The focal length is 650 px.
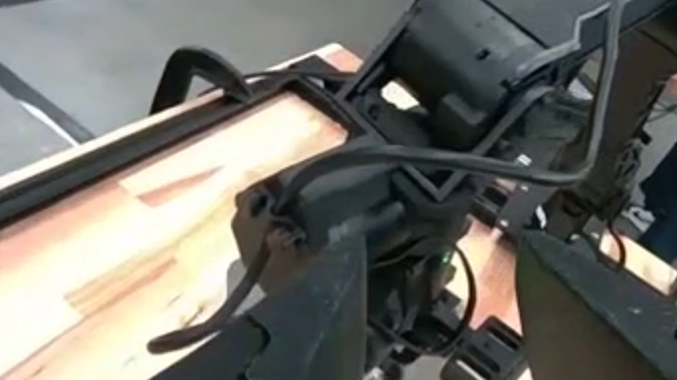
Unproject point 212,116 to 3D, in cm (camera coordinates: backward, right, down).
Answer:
(-69.9, -13.3, -7.9)

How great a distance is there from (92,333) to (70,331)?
14mm

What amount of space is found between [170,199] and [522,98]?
0.390 m

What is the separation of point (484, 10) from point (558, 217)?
48.8cm

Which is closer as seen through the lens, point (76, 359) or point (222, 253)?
point (76, 359)

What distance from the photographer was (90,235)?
1.732 ft

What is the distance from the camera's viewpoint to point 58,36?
7.571 feet

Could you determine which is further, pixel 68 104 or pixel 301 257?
pixel 68 104

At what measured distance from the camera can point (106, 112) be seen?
2106mm

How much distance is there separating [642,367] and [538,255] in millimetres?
31

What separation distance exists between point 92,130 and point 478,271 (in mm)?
1613

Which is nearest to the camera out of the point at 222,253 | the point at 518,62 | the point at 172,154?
the point at 518,62

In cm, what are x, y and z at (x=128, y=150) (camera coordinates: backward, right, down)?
(-60.6, -19.1, -3.7)

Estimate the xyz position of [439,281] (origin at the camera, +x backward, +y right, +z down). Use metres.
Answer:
(-0.372, 0.059, 0.053)

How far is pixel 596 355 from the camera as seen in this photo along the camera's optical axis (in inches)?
2.92

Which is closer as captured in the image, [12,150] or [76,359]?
[76,359]

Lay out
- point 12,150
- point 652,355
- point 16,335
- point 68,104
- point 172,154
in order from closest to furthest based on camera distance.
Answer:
point 652,355, point 16,335, point 172,154, point 12,150, point 68,104

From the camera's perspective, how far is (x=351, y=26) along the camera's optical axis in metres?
3.435

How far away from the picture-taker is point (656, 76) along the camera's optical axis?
1.594 feet

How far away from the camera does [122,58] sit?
2.368 meters

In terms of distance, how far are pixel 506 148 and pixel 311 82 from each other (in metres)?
0.553

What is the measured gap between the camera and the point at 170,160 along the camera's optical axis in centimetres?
63.3

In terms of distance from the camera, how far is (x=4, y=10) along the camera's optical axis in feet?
7.576
